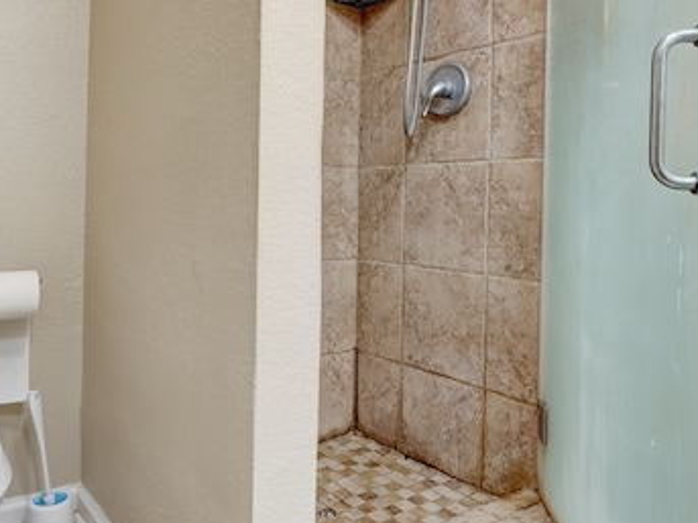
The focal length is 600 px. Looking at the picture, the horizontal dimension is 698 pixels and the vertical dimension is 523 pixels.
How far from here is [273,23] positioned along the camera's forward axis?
81 centimetres

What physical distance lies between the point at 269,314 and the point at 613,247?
75 cm

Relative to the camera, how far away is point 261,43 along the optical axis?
2.64 feet

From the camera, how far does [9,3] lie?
1.29 m

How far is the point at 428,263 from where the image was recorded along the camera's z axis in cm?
177

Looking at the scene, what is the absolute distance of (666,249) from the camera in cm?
107

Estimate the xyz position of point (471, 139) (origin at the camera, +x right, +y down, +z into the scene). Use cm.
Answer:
(32, -33, 163)

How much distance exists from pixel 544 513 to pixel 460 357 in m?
0.41

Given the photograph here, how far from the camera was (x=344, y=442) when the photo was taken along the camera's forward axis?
1.98 metres

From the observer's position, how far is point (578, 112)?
1339mm

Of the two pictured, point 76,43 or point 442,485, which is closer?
point 76,43

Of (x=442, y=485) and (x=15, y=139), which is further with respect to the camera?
(x=442, y=485)

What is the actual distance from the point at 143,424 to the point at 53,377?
17.2 inches

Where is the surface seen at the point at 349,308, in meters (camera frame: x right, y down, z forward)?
(-0.01, 0.15, 2.00)

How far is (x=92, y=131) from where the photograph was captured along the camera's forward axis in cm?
139

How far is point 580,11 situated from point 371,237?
2.94ft

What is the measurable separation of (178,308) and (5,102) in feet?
2.41

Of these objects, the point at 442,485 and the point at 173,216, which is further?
the point at 442,485

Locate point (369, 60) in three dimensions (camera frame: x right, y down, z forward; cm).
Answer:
(6, -66, 193)

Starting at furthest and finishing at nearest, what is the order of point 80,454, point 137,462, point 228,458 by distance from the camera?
point 80,454 > point 137,462 > point 228,458

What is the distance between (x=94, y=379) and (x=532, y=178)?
3.85ft

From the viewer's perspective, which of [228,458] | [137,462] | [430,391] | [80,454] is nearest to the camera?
[228,458]

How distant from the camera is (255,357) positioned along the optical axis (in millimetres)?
857
